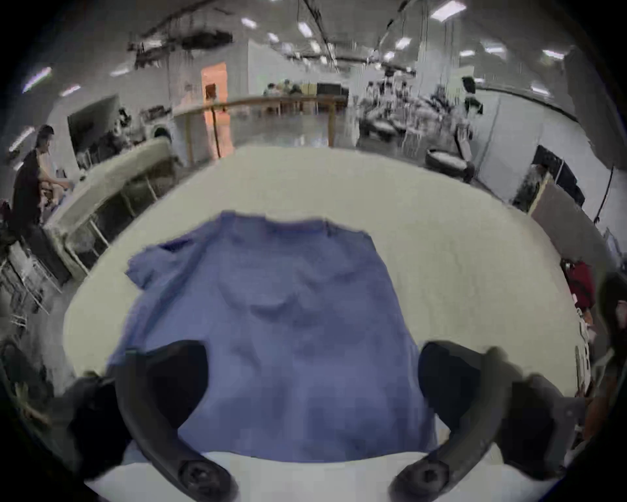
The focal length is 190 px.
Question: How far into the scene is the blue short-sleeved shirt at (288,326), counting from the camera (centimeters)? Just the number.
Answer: 23.2

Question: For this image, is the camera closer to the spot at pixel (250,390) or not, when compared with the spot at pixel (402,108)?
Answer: yes

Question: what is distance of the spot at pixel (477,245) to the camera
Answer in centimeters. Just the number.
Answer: 38.9

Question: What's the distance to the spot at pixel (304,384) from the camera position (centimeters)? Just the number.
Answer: 17.8

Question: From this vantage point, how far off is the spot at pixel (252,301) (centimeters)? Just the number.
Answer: 25.1

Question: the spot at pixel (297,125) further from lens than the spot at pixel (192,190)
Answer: yes

